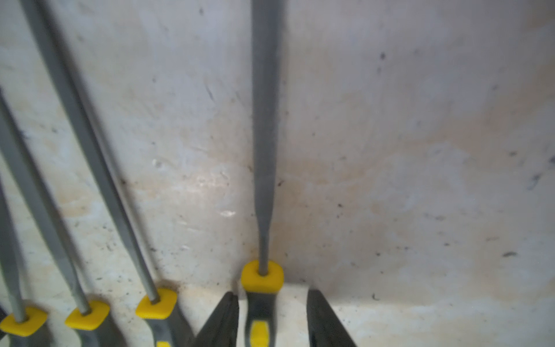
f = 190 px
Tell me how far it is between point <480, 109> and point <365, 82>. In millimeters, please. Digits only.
32
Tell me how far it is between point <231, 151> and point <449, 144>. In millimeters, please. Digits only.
65
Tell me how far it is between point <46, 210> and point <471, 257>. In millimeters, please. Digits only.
165
